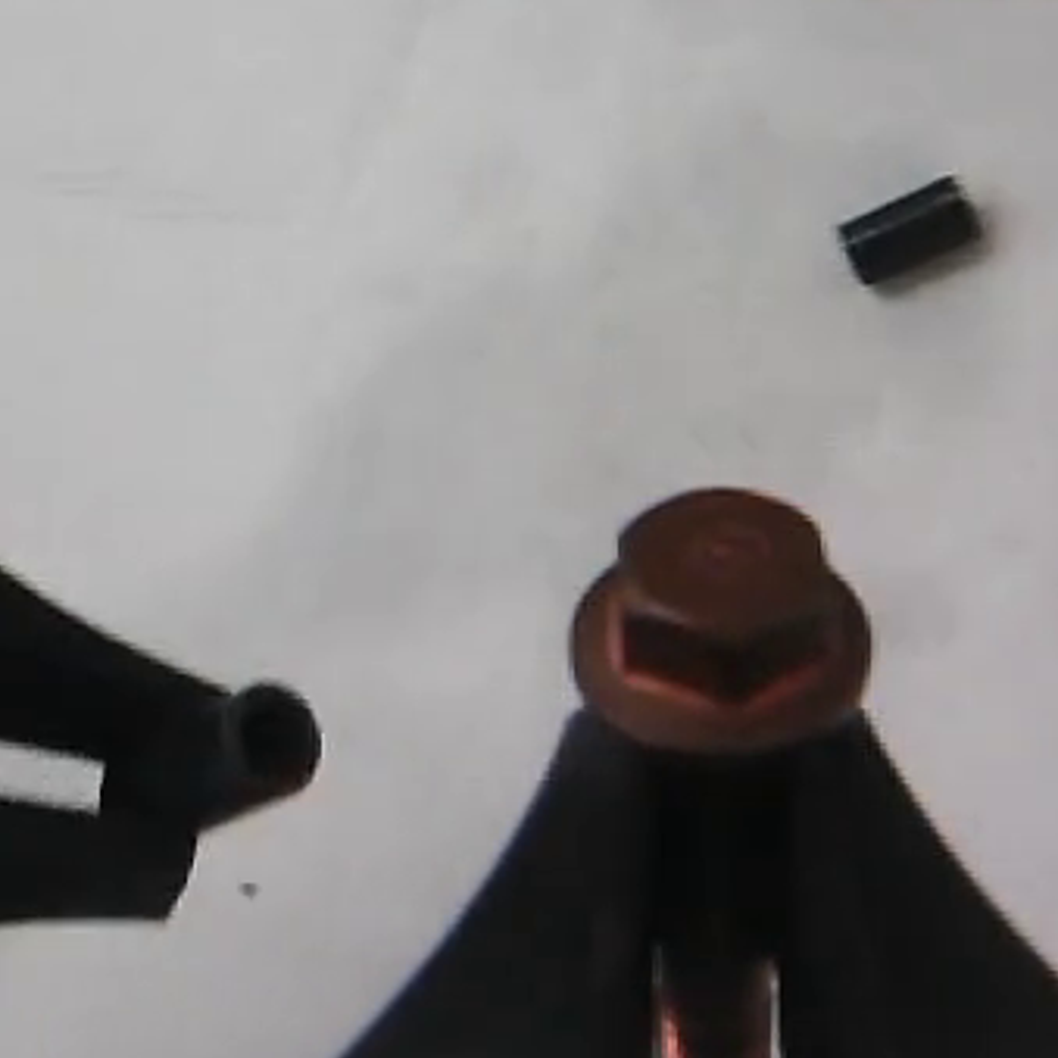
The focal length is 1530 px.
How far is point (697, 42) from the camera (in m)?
0.47
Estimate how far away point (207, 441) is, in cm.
47.9
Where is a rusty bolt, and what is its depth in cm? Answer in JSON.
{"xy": [719, 641], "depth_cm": 9.0}
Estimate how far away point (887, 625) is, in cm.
37.2
